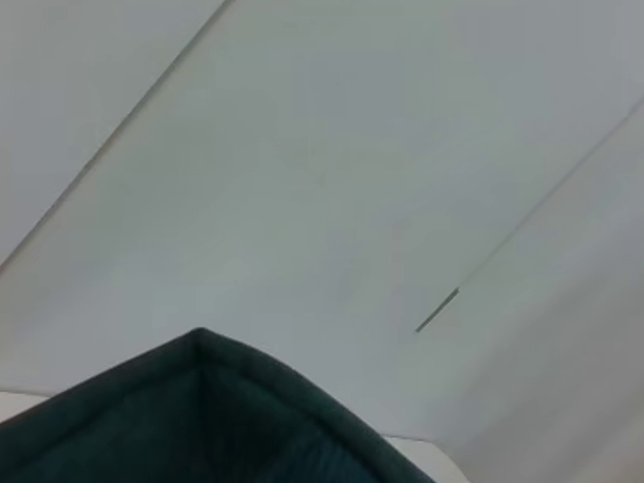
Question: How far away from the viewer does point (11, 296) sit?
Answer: Around 47.5 centimeters

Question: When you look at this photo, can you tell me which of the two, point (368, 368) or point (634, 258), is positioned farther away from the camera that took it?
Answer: Point (634, 258)

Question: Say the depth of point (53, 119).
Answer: Around 41.2 centimeters

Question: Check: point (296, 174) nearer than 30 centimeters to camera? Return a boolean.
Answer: False

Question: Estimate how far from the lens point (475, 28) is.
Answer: Around 52.7 centimeters

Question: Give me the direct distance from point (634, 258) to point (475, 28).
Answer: Around 41.6 centimeters

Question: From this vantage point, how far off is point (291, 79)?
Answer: Around 47.5 centimeters

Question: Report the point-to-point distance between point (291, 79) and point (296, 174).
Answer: Around 6.7 centimeters

